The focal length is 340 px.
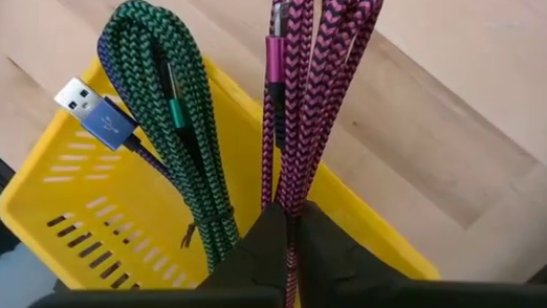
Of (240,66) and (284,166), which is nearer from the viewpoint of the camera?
(284,166)

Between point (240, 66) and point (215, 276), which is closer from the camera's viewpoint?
point (215, 276)

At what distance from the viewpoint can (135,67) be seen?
11.1 centimetres

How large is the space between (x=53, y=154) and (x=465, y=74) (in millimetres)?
190

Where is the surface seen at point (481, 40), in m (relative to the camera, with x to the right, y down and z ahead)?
(0.096, -0.052, 0.162)

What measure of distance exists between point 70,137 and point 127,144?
0.088ft

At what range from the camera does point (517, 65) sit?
161 mm

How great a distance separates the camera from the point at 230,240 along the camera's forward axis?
129mm

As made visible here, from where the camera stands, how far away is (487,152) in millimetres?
167

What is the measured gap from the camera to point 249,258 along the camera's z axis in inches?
2.67

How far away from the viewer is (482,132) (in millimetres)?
167

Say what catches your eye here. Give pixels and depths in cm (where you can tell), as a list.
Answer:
- green braided cable (165,105)
- basket (79,195): 17.1 cm
- silver USB plug (80,96): 12.8 cm
- coiled pink braided cable (311,73)

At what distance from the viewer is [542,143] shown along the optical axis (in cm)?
16.4

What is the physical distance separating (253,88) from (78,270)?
0.409 ft

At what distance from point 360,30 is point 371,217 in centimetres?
7.0

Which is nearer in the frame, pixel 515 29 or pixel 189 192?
pixel 189 192

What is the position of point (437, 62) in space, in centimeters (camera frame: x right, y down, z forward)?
(7.8, -4.3, 16.6)

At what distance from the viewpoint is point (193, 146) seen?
119 millimetres
